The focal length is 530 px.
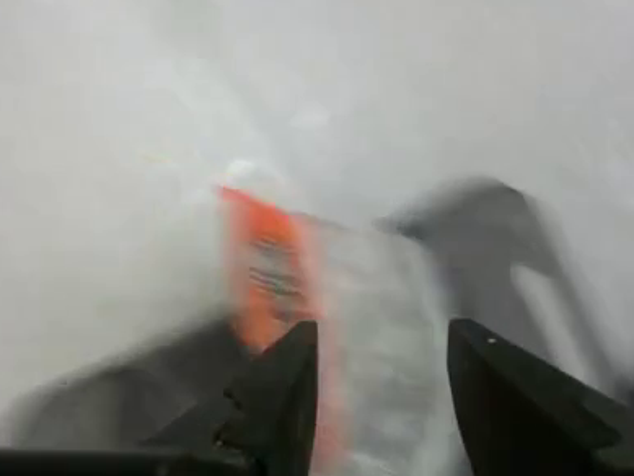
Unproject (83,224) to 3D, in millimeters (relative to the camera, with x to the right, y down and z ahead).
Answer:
(-104, -6, 238)

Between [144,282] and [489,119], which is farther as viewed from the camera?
[489,119]

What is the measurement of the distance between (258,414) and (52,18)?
0.811 feet

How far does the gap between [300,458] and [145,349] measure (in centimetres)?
17.2

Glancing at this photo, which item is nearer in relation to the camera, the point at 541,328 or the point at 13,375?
the point at 13,375

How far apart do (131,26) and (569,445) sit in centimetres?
25.6

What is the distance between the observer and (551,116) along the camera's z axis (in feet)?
0.901

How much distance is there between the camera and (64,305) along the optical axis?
23.3 centimetres

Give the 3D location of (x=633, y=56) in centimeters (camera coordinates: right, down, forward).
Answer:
(17.4, -10.0, 28.5)

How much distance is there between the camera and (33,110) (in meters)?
0.241

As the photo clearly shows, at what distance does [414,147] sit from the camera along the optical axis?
26.3 centimetres

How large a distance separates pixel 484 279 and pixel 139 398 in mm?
172

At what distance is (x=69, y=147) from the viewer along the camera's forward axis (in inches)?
9.50

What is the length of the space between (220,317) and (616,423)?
19.7 centimetres

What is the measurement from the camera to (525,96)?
274mm

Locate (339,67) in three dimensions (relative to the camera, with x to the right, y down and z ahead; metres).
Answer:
(0.011, -0.084, 0.263)

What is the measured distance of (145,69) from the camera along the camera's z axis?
250 mm

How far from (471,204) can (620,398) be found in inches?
4.95

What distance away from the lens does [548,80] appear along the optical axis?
277mm

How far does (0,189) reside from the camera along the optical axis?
0.235m
